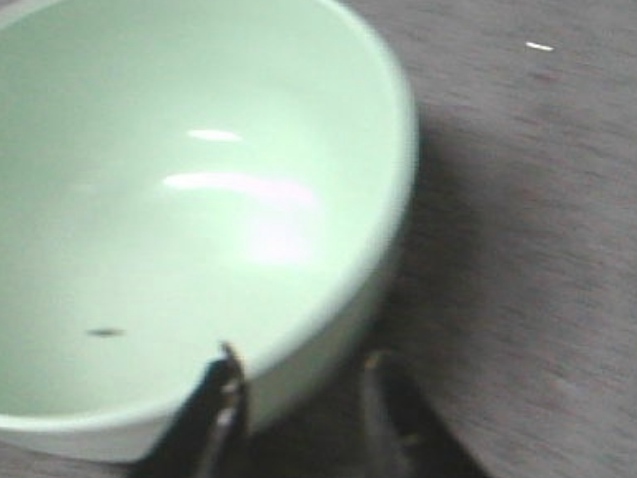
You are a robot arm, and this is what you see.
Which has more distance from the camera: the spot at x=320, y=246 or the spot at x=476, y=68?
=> the spot at x=476, y=68
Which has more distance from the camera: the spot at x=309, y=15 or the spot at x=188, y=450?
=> the spot at x=309, y=15
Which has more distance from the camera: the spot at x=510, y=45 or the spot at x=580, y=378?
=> the spot at x=510, y=45
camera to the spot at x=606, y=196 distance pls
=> 13.2 in
